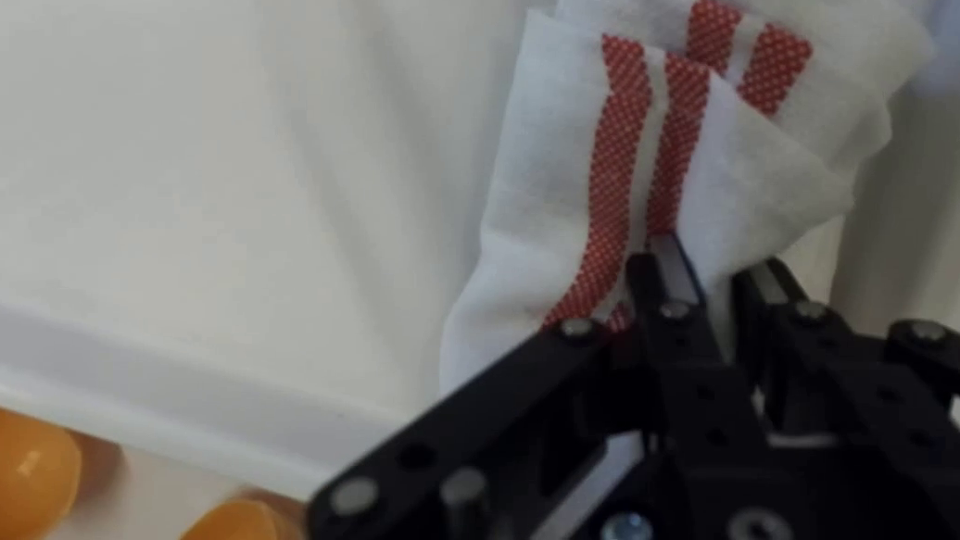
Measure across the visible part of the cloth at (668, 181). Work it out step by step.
Physical size ≈ 7.1 cm
Edge pixels: (509, 99), (788, 244)
Size in pixels = √((788 - 509)² + (244 - 99)²) = 314 px
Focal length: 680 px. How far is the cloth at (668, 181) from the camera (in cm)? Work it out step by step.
Distance = focal length × physical size / size in pixels = 680 × 7.1 / 314 = 15.4 cm
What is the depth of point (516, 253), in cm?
16.3
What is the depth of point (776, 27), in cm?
14.1
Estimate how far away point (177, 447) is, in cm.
18.7
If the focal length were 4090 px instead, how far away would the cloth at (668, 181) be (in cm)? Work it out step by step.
Distance = focal length × physical size / size in pixels = 4090 × 7.1 / 314 = 92.5 cm
